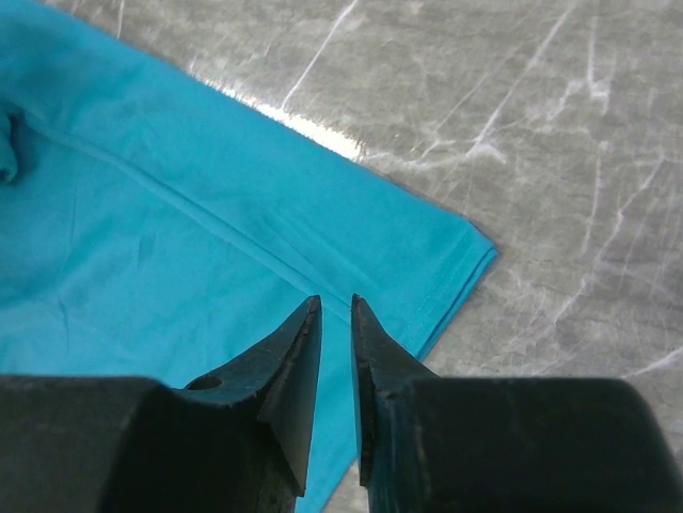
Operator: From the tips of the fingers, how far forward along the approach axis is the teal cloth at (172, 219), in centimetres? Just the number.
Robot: 13.7
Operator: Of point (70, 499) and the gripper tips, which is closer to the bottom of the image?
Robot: point (70, 499)
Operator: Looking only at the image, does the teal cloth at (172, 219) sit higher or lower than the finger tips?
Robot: higher
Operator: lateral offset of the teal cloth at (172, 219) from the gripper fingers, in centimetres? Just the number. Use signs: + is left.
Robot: +12.8
